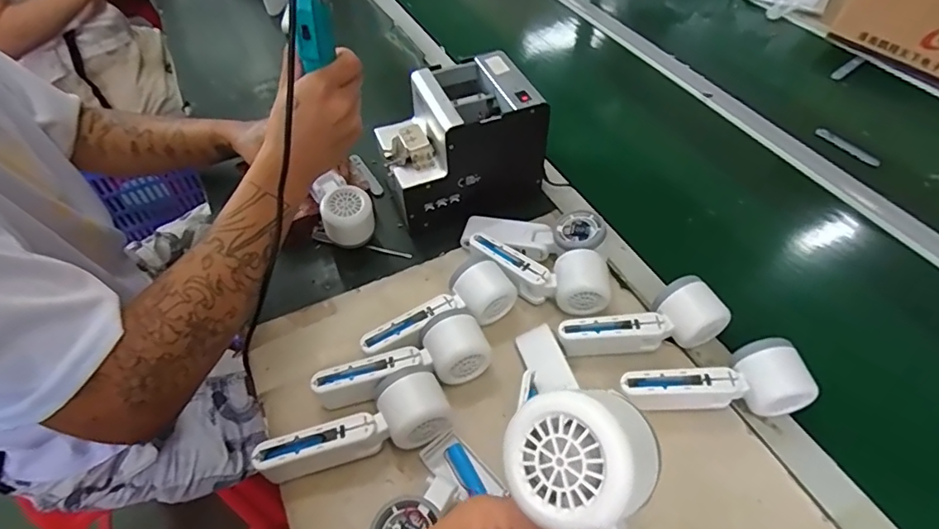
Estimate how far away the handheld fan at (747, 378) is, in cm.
47.7
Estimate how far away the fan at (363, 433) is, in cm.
45.3
